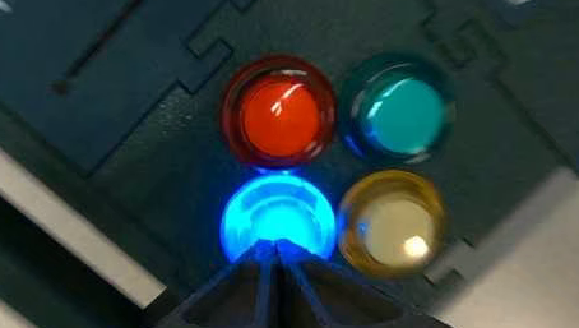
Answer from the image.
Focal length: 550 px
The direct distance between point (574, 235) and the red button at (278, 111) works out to 202 millimeters.
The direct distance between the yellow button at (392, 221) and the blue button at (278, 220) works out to 32 millimeters.
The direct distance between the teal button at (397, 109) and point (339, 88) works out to 17 millimeters.
